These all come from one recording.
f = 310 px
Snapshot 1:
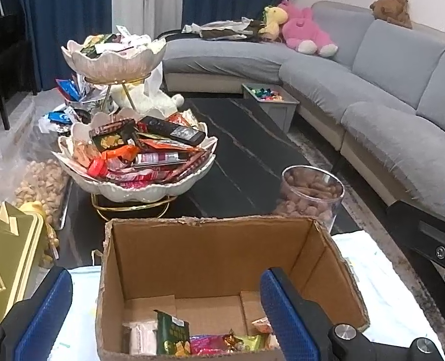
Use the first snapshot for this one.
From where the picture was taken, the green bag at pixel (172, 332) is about 31.7 centimetres away.
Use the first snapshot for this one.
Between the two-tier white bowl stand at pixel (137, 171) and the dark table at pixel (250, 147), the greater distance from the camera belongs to the dark table.
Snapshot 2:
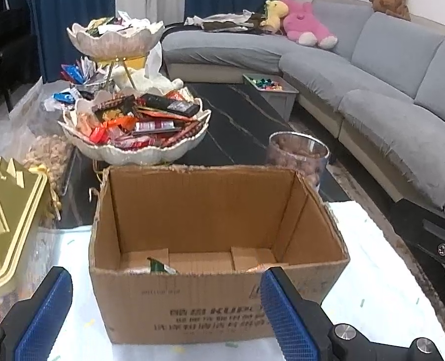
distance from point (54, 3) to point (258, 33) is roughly 167.7 centimetres
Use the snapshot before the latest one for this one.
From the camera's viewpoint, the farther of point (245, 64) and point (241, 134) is point (245, 64).
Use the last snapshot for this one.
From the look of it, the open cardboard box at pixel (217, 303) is 26.3 centimetres from the camera.
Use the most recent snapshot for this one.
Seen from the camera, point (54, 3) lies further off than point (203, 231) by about 150.9 centimetres.
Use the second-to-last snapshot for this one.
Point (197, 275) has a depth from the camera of 36.6 centimetres.
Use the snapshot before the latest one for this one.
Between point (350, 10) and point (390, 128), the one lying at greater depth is point (350, 10).
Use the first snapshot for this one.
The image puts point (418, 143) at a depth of 96.7 centimetres.
